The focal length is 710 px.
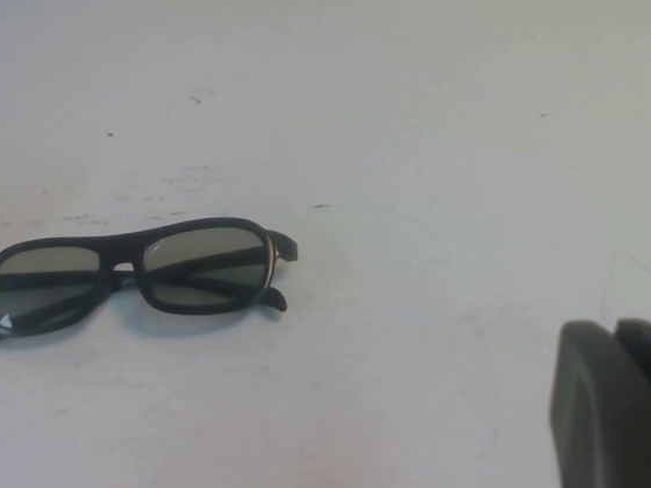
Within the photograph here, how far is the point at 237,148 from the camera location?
458mm

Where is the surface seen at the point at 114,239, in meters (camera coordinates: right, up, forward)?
(-0.108, 0.002, 0.368)

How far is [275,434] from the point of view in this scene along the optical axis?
0.291 metres

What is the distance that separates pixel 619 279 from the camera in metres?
0.326

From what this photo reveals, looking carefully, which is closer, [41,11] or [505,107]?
[505,107]

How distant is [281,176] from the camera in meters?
0.428

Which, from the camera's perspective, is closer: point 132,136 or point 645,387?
point 645,387

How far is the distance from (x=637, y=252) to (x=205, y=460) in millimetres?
220

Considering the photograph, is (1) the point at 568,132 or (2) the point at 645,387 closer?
(2) the point at 645,387

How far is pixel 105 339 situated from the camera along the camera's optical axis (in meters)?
0.346

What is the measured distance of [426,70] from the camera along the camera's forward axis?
0.497 meters

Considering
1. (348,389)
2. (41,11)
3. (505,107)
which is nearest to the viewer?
(348,389)

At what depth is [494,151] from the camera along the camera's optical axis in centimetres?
41.5

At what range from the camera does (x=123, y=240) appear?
0.366 meters

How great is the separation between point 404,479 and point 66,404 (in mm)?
155

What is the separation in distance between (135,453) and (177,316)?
7.6cm

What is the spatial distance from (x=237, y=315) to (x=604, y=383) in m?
0.264

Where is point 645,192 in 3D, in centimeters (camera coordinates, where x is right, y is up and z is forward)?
(16.6, 2.7, 36.8)

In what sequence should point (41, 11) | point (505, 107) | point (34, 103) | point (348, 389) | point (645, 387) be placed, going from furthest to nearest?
1. point (41, 11)
2. point (34, 103)
3. point (505, 107)
4. point (348, 389)
5. point (645, 387)

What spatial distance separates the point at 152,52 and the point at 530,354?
413 millimetres

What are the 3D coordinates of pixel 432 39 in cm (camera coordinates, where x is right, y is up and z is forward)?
(8.0, 15.3, 53.1)

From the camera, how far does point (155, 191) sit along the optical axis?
0.435 metres

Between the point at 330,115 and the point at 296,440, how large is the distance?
0.815 ft
